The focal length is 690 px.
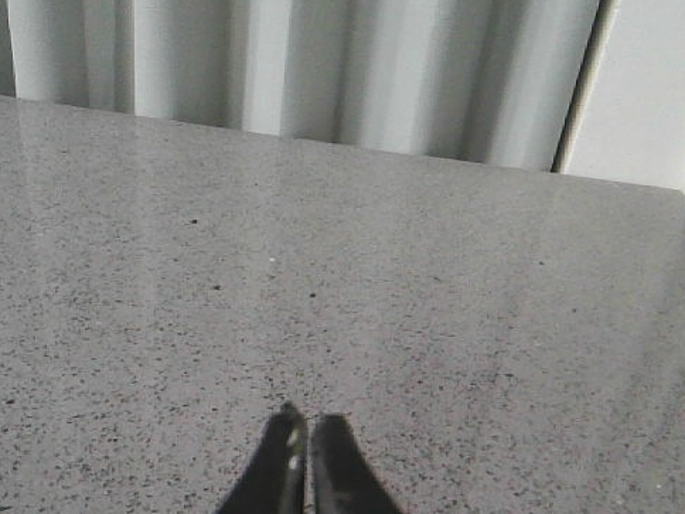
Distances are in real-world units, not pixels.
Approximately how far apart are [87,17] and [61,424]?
473 millimetres

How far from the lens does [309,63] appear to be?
64.6cm

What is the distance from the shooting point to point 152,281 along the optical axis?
16.33 inches

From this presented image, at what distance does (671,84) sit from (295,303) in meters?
0.415

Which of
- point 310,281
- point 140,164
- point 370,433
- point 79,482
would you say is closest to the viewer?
point 79,482

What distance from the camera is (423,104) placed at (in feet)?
2.159

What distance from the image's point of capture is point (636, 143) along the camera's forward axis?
65.1cm

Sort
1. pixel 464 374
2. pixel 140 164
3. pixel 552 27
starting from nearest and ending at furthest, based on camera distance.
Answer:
1. pixel 464 374
2. pixel 140 164
3. pixel 552 27

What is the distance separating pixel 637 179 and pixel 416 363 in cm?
39.5

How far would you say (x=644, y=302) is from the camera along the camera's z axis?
472 millimetres

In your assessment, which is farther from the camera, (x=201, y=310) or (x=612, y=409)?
(x=201, y=310)

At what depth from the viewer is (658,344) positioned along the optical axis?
42.8 cm

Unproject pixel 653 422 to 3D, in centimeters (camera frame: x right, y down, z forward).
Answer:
(15.7, 8.4, 36.1)

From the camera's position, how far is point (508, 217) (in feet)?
1.859

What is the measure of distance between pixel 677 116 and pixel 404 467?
0.474m

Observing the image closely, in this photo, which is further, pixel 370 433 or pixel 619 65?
pixel 619 65

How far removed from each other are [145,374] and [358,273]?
0.544 ft

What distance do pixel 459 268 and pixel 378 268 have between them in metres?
0.058

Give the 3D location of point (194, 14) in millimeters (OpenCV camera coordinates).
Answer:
(-136, -221, 637)

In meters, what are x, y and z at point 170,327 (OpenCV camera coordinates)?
(-0.094, 0.039, 0.376)

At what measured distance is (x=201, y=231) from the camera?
0.480 m

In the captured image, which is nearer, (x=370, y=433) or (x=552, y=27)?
(x=370, y=433)

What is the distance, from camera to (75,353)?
347mm
